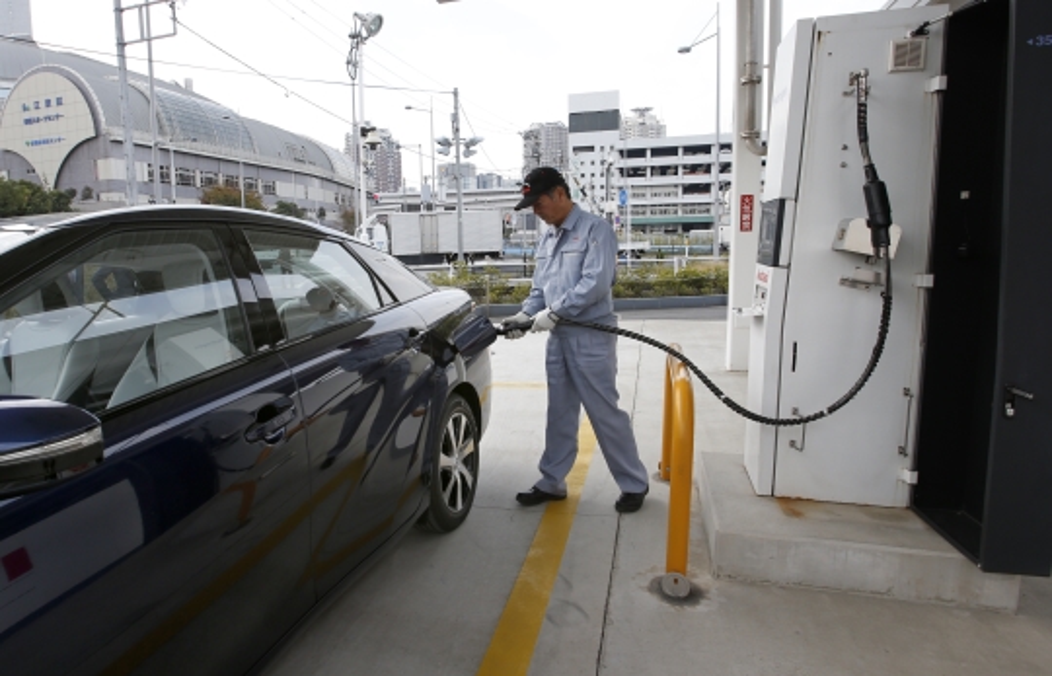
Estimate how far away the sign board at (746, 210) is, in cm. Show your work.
Endpoints: (747, 194), (746, 232)
True span ~ 39.3 cm
Apparent span = sqrt((747 - 746)**2 + (232 - 194)**2) = 38 px
Focal length ~ 670 px
Depth = focal length * true span / apparent span = 670 * 39.3 / 38 = 692.9 cm
